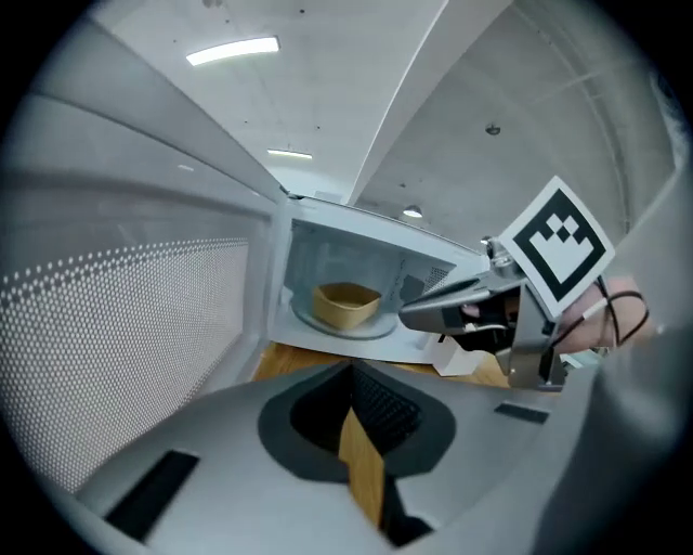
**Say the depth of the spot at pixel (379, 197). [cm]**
644.0 cm.

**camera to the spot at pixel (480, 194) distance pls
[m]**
Roughly 3.691 m from the viewpoint.

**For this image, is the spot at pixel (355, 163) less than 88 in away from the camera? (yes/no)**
no

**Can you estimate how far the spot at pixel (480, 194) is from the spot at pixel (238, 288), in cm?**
About 587.3 cm.

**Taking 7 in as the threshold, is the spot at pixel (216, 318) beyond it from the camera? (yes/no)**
no

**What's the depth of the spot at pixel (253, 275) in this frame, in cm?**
The camera is 16.6 cm from the spot at pixel (253, 275).

